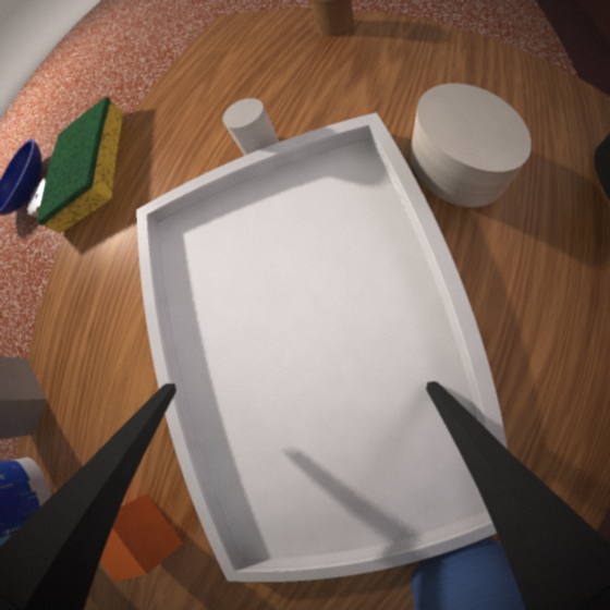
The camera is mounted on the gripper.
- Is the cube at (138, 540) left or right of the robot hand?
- left
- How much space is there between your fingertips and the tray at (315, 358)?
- approximately 1.7 centimetres
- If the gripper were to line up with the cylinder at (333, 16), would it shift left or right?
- right
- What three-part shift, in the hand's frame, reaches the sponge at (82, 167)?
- left: 14.8 centimetres, up: 10.6 centimetres, forward: 8.0 centimetres
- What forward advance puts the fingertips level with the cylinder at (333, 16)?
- approximately 10.4 centimetres
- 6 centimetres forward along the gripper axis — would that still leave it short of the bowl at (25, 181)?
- yes
